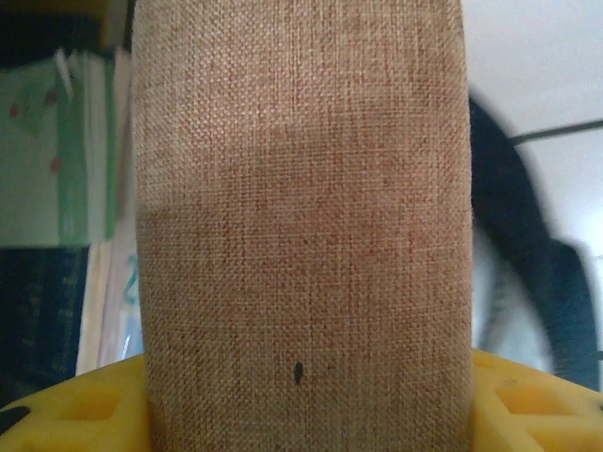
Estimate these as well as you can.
The camera depth at point [151, 328] is 72 mm.
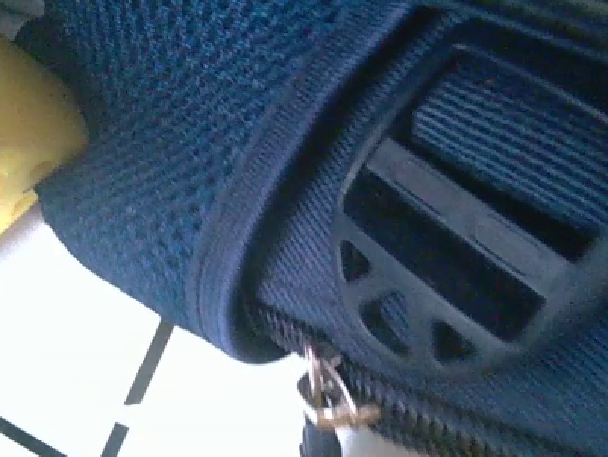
The camera depth at point [0, 176] is 94 mm.
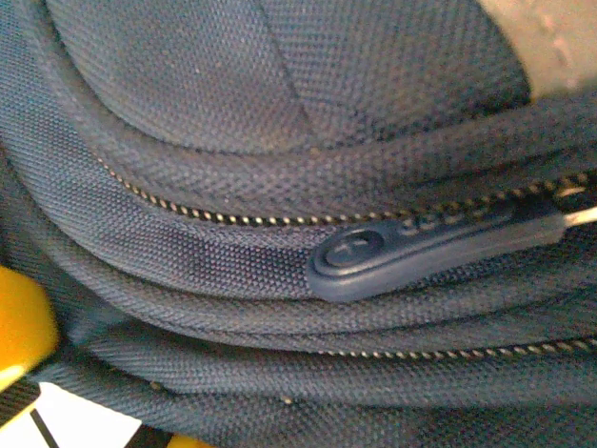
The camera depth at point [100, 422] is 148 mm.
